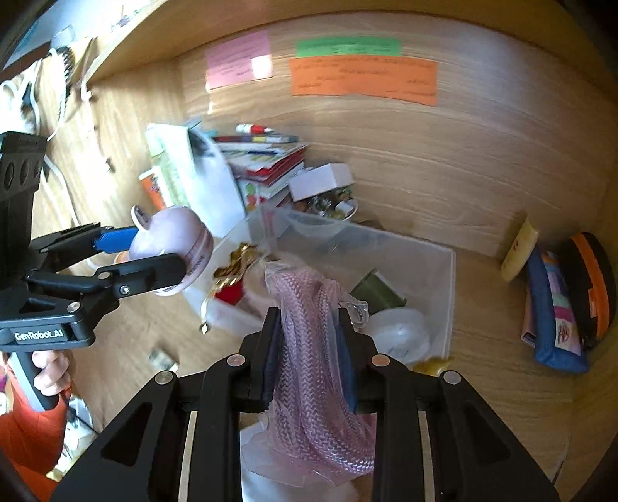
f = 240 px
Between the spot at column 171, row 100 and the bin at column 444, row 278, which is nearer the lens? the bin at column 444, row 278
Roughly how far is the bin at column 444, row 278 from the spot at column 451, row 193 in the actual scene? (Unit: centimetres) 14.4 cm
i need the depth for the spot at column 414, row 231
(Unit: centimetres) 35.5 cm
